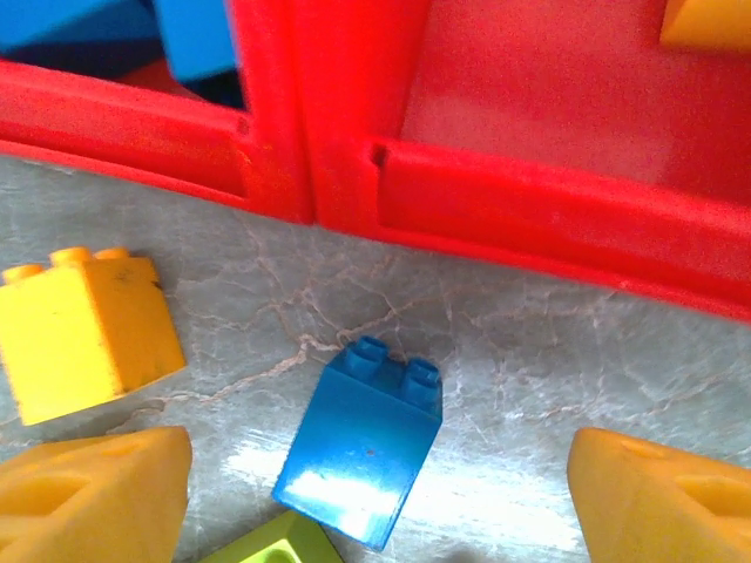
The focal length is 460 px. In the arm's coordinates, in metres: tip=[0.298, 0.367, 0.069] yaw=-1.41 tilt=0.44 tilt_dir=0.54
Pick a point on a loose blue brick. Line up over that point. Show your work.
Loose blue brick: pixel (362, 446)
Going straight down, the gripper lands at: (393, 421)
Gap right in the image ≈ -0.008 m
Gap up in the image ≈ -0.007 m
Image right, in the arm's axes = (cos(yaw), sin(yaw)) = (cos(-1.41), sin(-1.41)) = (0.160, -0.987)
Image up, in the arm's axes = (-sin(yaw), cos(yaw)) = (0.987, 0.160)
Move = gap right × image right + gap up × image up = -0.008 × (0.160, -0.987) + (-0.007) × (0.987, 0.160) = (-0.008, 0.007) m
Target = tip + move = (0.298, 0.367) + (-0.008, 0.007) = (0.290, 0.374) m
Distance to move = √((-0.008)² + 0.007²) = 0.011 m
Lined up already (within 0.02 m)? 0.011 < 0.02, so yes
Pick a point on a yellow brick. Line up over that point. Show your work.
Yellow brick: pixel (88, 334)
Going straight down, the gripper lands at: (393, 421)
Gap right in the image ≈ -0.081 m
Gap up in the image ≈ 0.018 m
Image right, in the arm's axes = (cos(yaw), sin(yaw)) = (cos(-1.41), sin(-1.41)) = (0.160, -0.987)
Image up, in the arm's axes = (-sin(yaw), cos(yaw)) = (0.987, 0.160)
Move = gap right × image right + gap up × image up = -0.081 × (0.160, -0.987) + 0.018 × (0.987, 0.160) = (0.005, 0.083) m
Target = tip + move = (0.298, 0.367) + (0.005, 0.083) = (0.303, 0.450) m
Distance to move = √(0.005² + 0.083²) = 0.083 m
Lined up already (within 0.02 m)? 0.083 ≥ 0.02, so no
